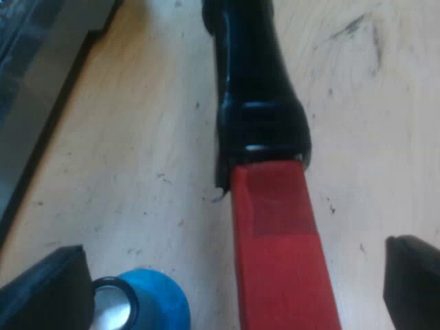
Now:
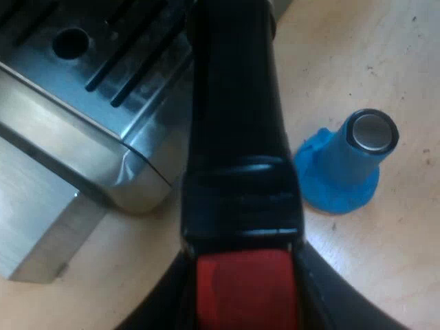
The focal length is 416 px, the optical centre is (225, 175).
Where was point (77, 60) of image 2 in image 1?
out of view
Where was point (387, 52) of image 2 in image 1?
[176, 152]
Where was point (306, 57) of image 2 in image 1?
[88, 185]
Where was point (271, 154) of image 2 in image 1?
moved
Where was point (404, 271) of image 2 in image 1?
out of view
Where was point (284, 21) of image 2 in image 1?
[54, 152]
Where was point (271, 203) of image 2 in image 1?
moved
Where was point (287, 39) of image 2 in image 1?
[62, 171]
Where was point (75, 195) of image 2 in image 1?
out of view
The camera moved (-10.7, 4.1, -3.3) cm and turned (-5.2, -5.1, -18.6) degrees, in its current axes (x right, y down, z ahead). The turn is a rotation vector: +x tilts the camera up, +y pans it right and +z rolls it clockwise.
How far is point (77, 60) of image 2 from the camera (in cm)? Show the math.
Match in image 1: out of view, so can't triangulate
Estimated depth ~ 21.4 cm
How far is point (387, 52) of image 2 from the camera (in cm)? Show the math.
Match in image 1: (176, 152)
Lens distortion: small
With the camera's turn undone = (176, 152) rotated by (5.2, 5.1, 18.6) degrees = (228, 106)
Parallax in x = 228 - 387 = -159 px
Pixels from centre = 228 - 225 = 3 px
Depth = (focal length * move right - pixels from centre * move ahead) / parallax = (416 * (-10.7) - 3 * (-3.3)) / (-159) = (-4451.2 - (-9.9)) / (-159) = -4441.3 / (-159) = 27.9 cm
